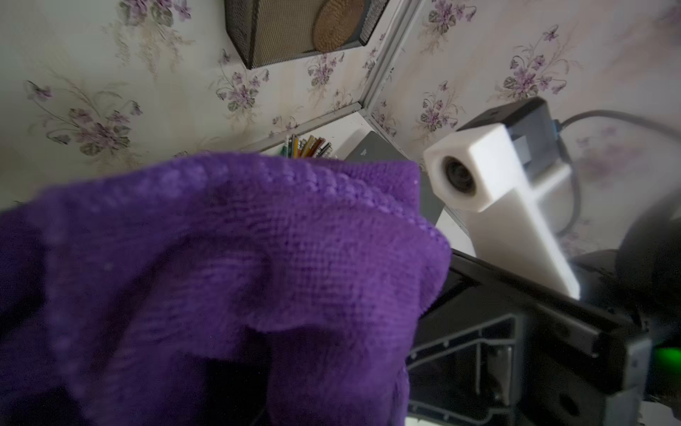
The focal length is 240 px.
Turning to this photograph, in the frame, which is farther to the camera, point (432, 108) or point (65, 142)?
point (432, 108)

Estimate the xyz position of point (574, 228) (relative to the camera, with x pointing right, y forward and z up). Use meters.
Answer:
(0.577, 0.578, -0.042)

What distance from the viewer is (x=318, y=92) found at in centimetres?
64.1

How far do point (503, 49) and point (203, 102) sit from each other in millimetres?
634

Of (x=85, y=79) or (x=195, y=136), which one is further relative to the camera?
(x=195, y=136)

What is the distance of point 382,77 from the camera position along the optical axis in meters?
0.739

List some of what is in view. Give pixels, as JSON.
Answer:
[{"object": "cloth", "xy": [239, 276]}]

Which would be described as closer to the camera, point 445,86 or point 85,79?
point 85,79

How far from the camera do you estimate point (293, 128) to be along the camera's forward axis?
0.669 metres

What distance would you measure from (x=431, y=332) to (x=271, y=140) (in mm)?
603

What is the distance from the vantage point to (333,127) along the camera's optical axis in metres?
0.705

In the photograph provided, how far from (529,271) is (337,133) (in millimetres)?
633

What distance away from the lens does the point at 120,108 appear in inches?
13.93

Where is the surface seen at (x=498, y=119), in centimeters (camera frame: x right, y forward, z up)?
(7.1, 10.4, 3.7)

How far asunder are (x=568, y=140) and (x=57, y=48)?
2.807 ft

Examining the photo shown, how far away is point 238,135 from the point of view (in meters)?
0.554

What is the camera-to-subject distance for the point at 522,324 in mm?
102

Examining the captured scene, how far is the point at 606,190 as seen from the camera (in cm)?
50.8
